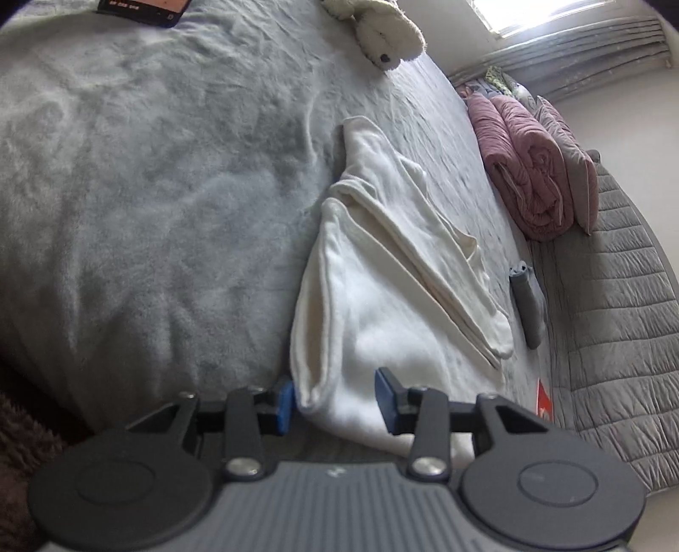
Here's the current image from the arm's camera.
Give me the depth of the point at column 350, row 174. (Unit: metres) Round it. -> 0.24
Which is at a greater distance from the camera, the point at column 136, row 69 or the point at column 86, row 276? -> point at column 136, row 69
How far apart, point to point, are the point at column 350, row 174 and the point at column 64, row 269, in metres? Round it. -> 0.21
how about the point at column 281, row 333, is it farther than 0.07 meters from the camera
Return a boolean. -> true
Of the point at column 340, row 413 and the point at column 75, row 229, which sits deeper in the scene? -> point at column 340, row 413
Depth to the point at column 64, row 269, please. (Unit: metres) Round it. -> 0.09
